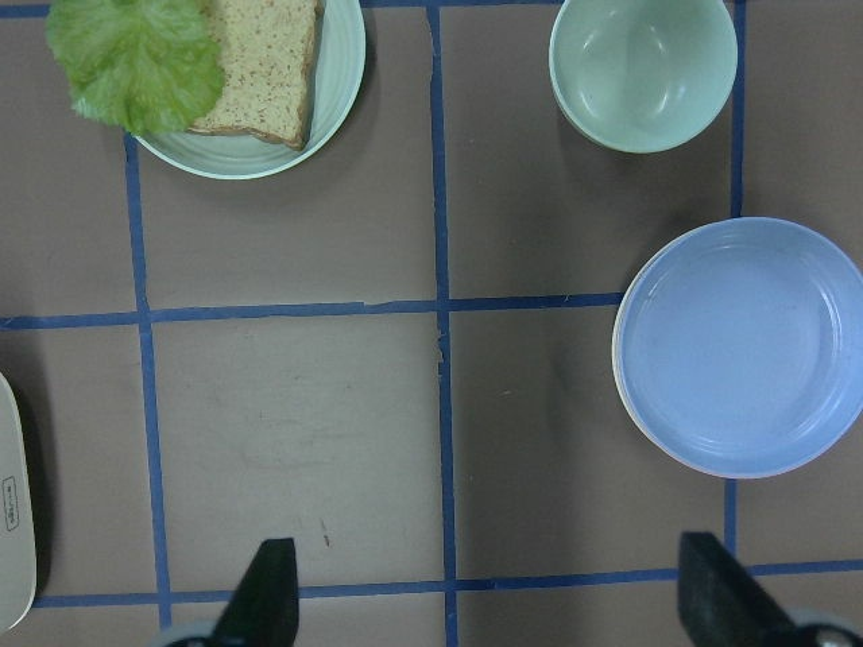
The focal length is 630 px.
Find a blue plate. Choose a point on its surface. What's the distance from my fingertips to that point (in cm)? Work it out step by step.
Where the fingertips would meet: at (483, 550), depth ≈ 16.0 cm
Blue plate: at (738, 343), depth ≈ 51.0 cm
Forward = object depth - fingertip depth = 51.0 - 16.0 = 35.0 cm
Right of the fingertips ≈ 23.5 cm
Down from the fingertips ≈ -4.4 cm
Distance = sqrt(forward^2 + right^2 + down^2) = sqrt(35.0^2 + 23.5^2 + (-4.4)^2) = 42.4 cm
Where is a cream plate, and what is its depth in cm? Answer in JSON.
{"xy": [237, 155], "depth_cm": 48.2}
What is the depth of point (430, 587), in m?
0.531
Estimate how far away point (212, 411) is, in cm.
51.1
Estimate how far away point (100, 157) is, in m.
0.491
